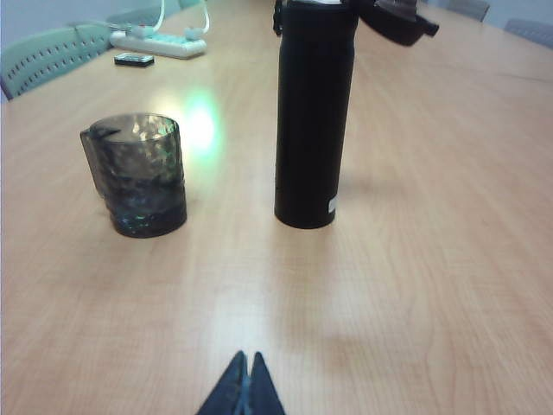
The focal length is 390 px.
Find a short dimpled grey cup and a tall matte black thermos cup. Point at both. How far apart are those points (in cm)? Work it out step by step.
Short dimpled grey cup: pixel (131, 149), depth ~ 32.1 cm
Tall matte black thermos cup: pixel (315, 62), depth ~ 30.6 cm
Gap in the image plane ~ 16.2 cm
Depth gap = 32.1 - 30.6 = 1.5 cm
Distance = sqrt(gap in the image plane**2 + depth gap**2) = sqrt(16.2**2 + 1.5**2) = 16.3 cm
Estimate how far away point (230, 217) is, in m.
0.404
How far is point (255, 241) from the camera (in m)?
0.370
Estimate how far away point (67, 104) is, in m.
0.706
